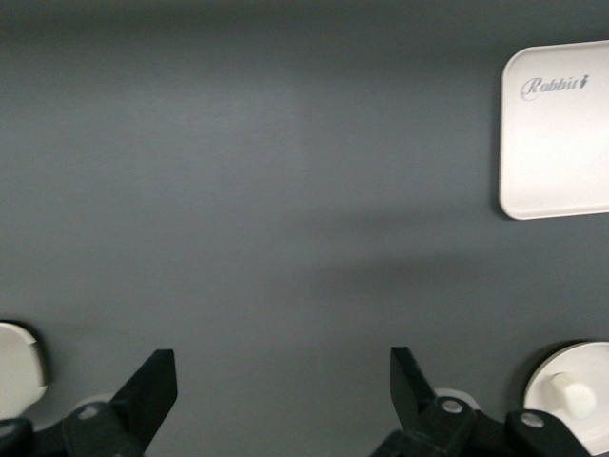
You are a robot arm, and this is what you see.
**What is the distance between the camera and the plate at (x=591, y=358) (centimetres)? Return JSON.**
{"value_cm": 56.4}

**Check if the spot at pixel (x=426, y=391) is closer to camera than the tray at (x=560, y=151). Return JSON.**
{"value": true}

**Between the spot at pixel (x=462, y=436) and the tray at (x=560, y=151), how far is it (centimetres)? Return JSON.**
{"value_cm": 53.3}

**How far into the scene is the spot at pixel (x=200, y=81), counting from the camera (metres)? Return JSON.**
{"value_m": 0.469}

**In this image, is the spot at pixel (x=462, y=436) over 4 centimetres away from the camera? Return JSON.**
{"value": true}

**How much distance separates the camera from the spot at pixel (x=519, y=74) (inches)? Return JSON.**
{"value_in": 18.7}

